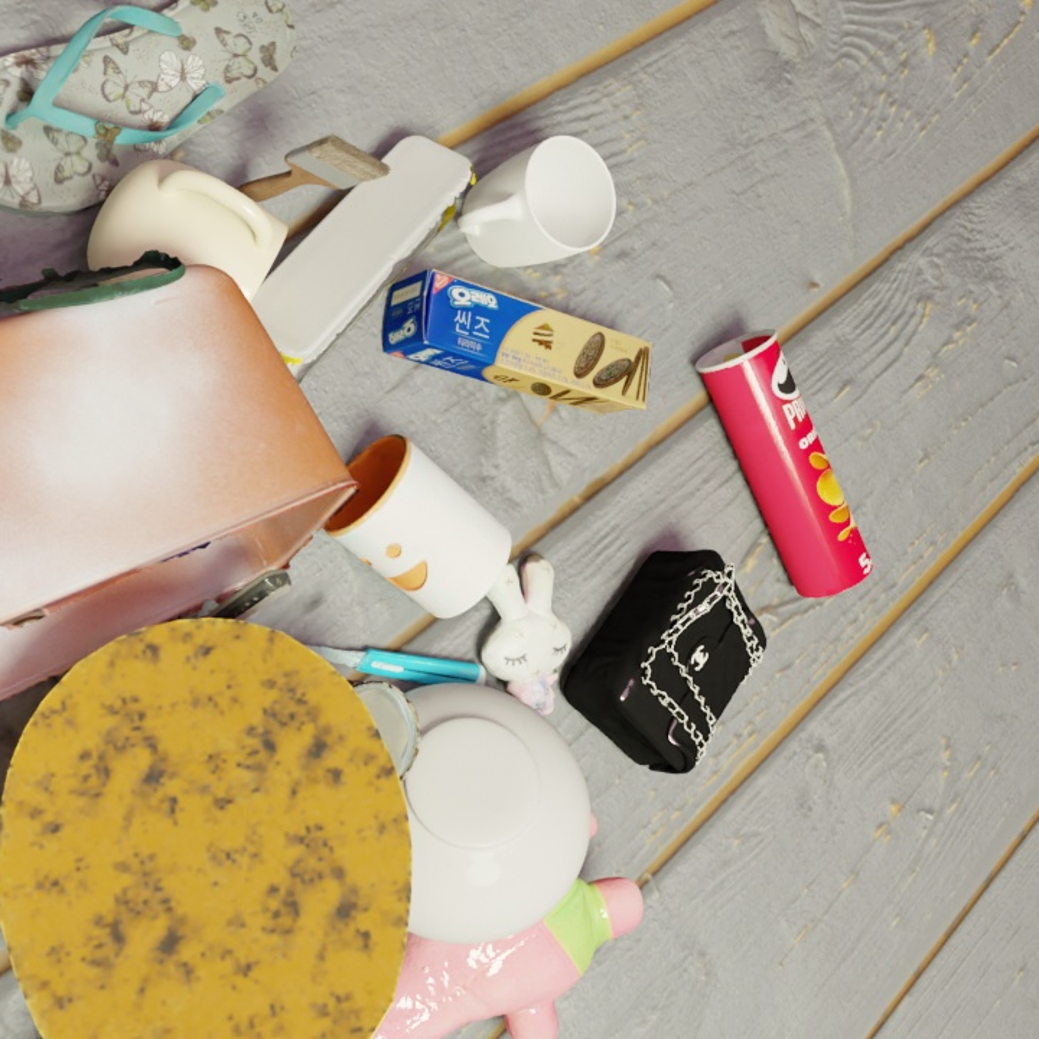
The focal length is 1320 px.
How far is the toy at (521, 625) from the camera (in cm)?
97.0
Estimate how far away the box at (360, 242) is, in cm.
89.9
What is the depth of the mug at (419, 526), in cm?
89.6
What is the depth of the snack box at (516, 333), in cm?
96.7
